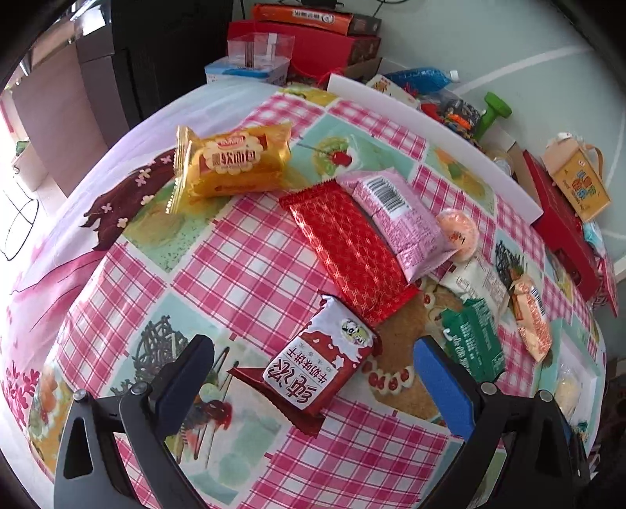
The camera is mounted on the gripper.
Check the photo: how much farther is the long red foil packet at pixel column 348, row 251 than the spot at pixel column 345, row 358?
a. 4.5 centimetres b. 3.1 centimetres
a.
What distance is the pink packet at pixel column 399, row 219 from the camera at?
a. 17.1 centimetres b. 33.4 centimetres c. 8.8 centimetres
a.
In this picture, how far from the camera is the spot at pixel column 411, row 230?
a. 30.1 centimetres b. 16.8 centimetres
b.
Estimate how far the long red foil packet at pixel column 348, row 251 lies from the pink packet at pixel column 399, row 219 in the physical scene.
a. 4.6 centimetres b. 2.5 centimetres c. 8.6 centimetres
a.
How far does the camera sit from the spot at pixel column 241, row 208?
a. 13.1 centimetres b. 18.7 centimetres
b.
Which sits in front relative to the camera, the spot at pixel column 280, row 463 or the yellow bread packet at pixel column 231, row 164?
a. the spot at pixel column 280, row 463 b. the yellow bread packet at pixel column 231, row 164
a.
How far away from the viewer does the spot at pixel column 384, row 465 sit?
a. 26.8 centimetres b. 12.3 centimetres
b.
